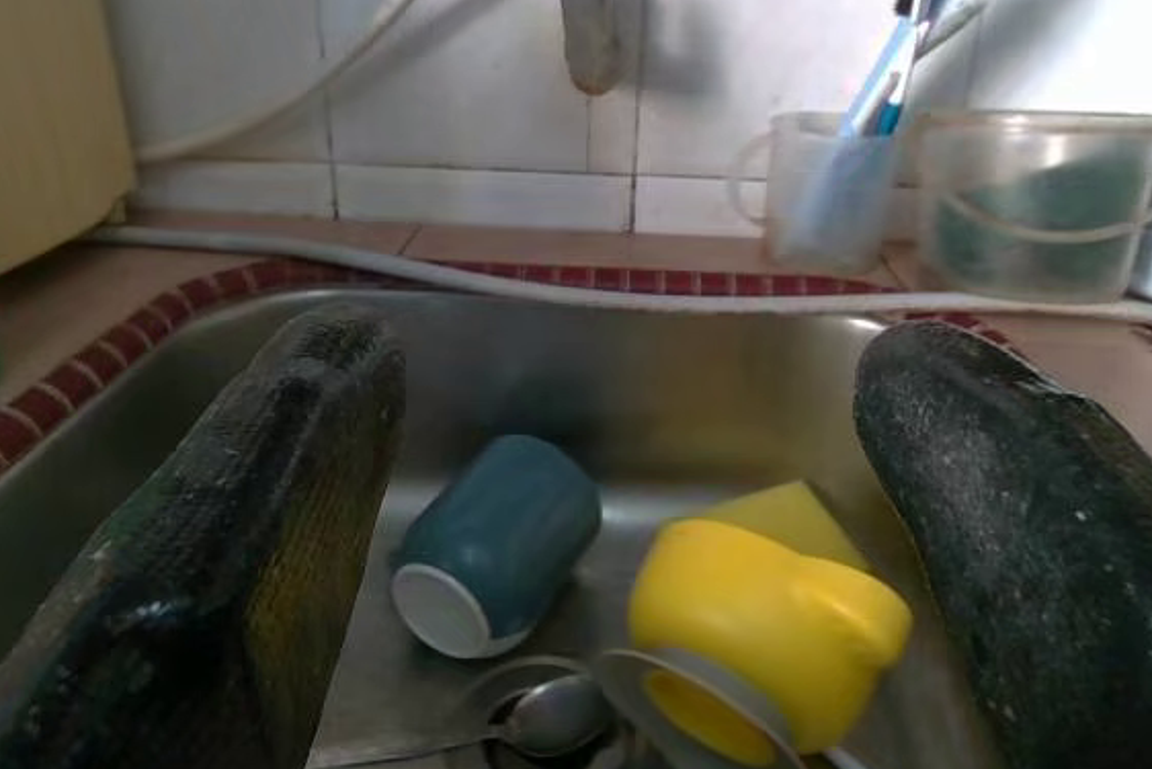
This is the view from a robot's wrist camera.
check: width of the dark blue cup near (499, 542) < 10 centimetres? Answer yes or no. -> yes
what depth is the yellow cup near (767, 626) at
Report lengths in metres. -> 0.311 metres
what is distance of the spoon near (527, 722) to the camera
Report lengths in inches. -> 14.7 inches
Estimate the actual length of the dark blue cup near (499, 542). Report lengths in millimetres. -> 112 millimetres
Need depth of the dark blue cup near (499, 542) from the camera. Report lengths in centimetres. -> 38.6 centimetres
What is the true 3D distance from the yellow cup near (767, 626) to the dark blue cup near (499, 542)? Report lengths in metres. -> 0.132 metres
